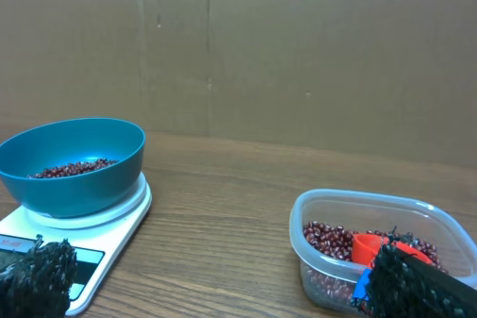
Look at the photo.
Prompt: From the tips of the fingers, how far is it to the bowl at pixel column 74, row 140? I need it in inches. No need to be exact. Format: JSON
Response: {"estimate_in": 16}

